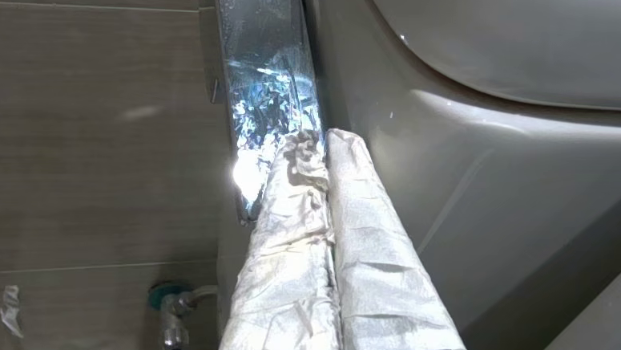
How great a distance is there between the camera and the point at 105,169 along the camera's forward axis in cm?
44.5

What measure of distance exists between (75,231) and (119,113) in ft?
0.528

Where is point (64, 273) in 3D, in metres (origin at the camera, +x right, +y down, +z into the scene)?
(-0.268, 0.107, 0.545)

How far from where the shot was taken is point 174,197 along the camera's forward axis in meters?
0.489

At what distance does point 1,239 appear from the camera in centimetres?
48.1

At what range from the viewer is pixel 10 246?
49.2 centimetres

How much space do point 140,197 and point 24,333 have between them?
0.990 feet

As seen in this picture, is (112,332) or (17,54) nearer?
(17,54)

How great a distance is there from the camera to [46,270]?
1.753 ft

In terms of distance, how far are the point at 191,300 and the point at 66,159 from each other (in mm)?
234

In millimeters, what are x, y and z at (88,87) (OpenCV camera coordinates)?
(-168, -67, 381)

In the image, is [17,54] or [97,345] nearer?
[17,54]

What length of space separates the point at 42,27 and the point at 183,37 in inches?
3.74

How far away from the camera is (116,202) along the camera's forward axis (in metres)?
0.479

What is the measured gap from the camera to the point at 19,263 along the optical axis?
517 mm

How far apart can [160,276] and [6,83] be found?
287 mm

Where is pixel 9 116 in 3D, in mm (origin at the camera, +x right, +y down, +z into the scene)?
(-232, -45, 383)

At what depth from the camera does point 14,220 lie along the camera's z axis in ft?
1.533

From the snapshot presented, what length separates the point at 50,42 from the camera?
34.9cm

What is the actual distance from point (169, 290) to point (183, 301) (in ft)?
0.096
